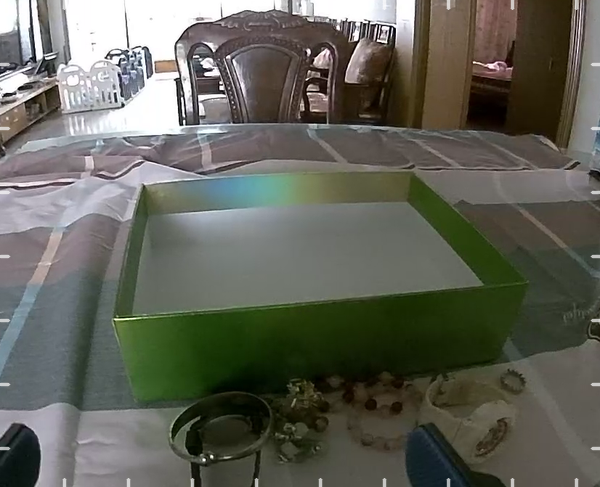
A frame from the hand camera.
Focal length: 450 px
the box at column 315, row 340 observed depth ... 11 inches
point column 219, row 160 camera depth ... 26 inches
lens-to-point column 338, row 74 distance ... 45 inches
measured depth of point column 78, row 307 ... 13 inches
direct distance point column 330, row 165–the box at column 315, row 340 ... 17 inches
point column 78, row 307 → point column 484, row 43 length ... 245 inches
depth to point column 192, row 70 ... 43 inches
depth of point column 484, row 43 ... 205 inches
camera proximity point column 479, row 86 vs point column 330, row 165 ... point column 330, row 165
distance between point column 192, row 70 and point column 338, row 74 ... 15 inches
